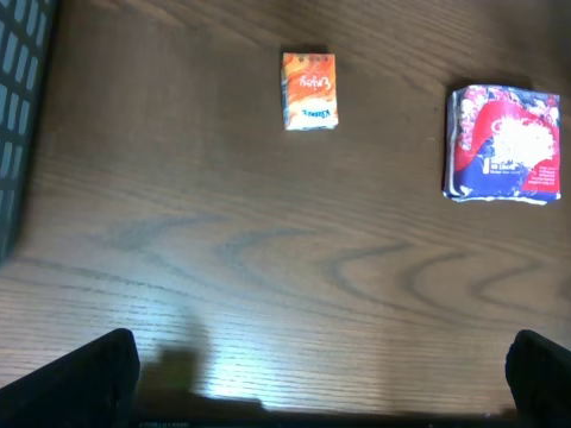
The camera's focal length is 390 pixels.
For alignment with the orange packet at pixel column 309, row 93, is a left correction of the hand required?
Yes
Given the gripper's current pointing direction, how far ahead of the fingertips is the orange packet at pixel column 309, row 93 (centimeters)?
Close to 33.3 centimeters.
